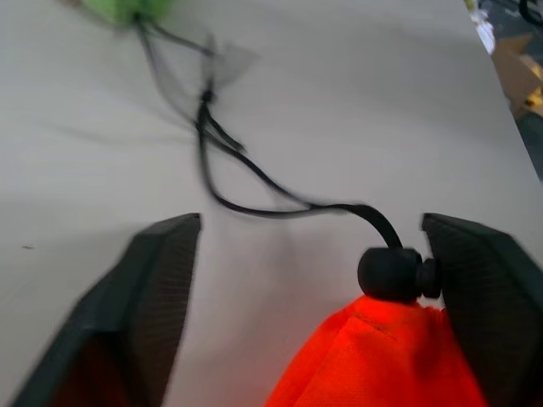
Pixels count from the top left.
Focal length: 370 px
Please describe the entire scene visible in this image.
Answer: Two dark gripper fingers extend over a pale, smooth surface, with a bright orange-red fabric item and a black cord toggle near the right finger. A black cord runs from the toggle across the surface towards a blurry green object at the top left. Some indistinct items, including something brown, are visible beyond the edge of the surface at the top right.
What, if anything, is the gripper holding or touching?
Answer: Apparently touching a black cord toggle.
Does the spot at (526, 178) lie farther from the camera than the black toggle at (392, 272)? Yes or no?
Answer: Yes
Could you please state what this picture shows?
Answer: The picture shows a gripper above a pale surface, near an orange-red fabric item with a black toggle and cord.
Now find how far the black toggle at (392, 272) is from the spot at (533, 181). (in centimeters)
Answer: 15.5 cm
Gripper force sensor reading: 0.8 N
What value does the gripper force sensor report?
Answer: The gripper force sensor reports 0.8 N.
